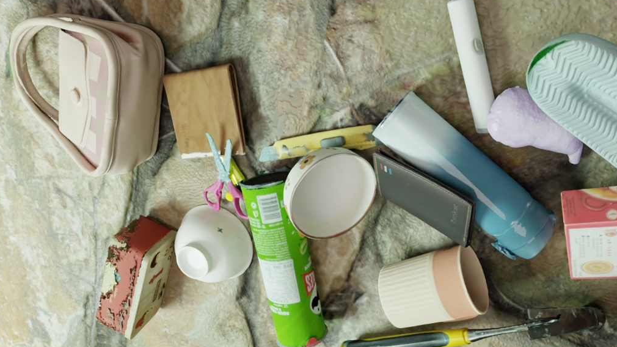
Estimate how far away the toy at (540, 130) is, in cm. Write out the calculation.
Edge pixels: (487, 117), (583, 143)
True span ≈ 10.1 cm
Span in pixels = √((583 - 487)² + (143 - 117)²) = 99 px
Focal length ≈ 560 px
Distance from the camera = focal length × true span / span in pixels = 560 × 10.1 / 99 = 57.1 cm
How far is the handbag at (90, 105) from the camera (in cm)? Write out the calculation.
Edge pixels: (92, 17), (92, 176)
True span ≈ 21.1 cm
Span in pixels = 176 - 17 = 159 px
Distance from the camera = focal length × true span / span in pixels = 560 × 21.1 / 159 = 74.3 cm
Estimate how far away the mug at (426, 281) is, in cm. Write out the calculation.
Edge pixels: (380, 302), (485, 276)
True span ≈ 12.9 cm
Span in pixels = √((485 - 380)² + (302 - 276)²) = 108 px
Distance from the camera = focal length × true span / span in pixels = 560 × 12.9 / 108 = 66.9 cm
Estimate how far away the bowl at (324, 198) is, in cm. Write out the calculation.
Edge pixels: (283, 193), (376, 193)
True span ≈ 11.0 cm
Span in pixels = 376 - 283 = 93 px
Distance from the camera = focal length × true span / span in pixels = 560 × 11.0 / 93 = 66.2 cm
